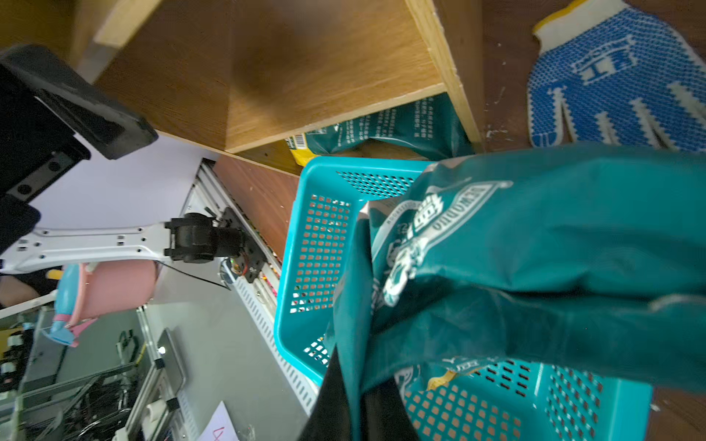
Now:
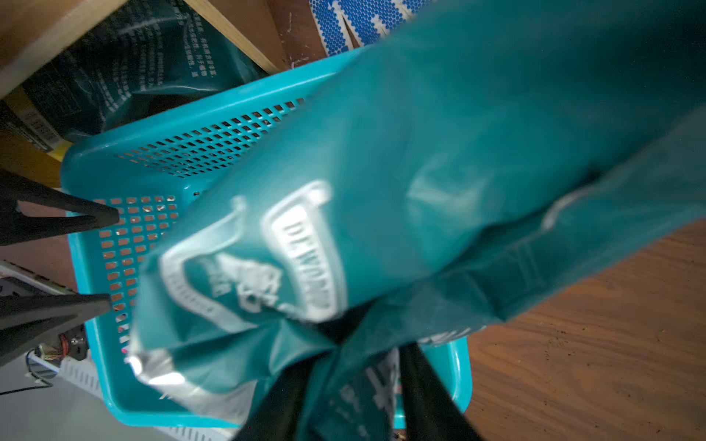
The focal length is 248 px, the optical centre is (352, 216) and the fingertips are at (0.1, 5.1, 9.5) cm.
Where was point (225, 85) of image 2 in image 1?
[436, 148]
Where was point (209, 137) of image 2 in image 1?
[397, 181]
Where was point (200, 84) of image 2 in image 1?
[417, 143]
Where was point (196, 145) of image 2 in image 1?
[386, 182]
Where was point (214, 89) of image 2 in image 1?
[426, 149]
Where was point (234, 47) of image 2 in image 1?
[456, 119]
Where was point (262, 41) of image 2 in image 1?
[477, 114]
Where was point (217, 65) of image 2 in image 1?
[435, 130]
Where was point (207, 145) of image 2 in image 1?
[393, 184]
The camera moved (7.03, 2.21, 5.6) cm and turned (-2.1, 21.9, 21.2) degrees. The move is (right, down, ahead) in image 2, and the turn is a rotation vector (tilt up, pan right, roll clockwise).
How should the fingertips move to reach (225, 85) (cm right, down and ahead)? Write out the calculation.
In image 1: (436, 148)
Lens distortion: small
Without the rotation = (436, 148) rotated by (2.1, -21.9, -21.2) degrees = (310, 133)
Disparity in x = 310 − 225 = 85 px
Pixels from centre = 310 − 352 = -42 px
Depth = (focal length × move right − pixels from centre × move ahead) / disparity = (248 × 7.03 − (-42) × 5.6) / 85 = (1743.44 − (-235.2)) / 85 = 1978.64 / 85 = 23.3 cm
Right of the camera ≈ -12.0 cm
Down from the camera ≈ -11.5 cm
Offset = (right, down, depth) − fingertips = (-12.0, -11.5, 23.3) − (0.1, 5.1, 9.5) = (-12.1, -16.6, 13.8) cm
Would the fingertips close on that exact spot? no
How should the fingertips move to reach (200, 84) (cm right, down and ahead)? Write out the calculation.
In image 1: (417, 143)
Lens distortion: small
Without the rotation = (417, 143) rotated by (2.1, -21.9, -21.2) degrees = (290, 132)
Disparity in x = 290 − 200 = 90 px
Pixels from centre = 290 − 352 = -62 px
Depth = (focal length × move right − pixels from centre × move ahead) / disparity = (248 × 7.03 − (-62) × 5.6) / 90 = (1743.44 − (-347.2)) / 90 = 2090.64 / 90 = 23.2 cm
Right of the camera ≈ -14.4 cm
Down from the camera ≈ -11.5 cm
Offset = (right, down, depth) − fingertips = (-14.4, -11.5, 23.2) − (0.1, 5.1, 9.5) = (-14.5, -16.6, 13.7) cm
Would the fingertips close on that exact spot? no
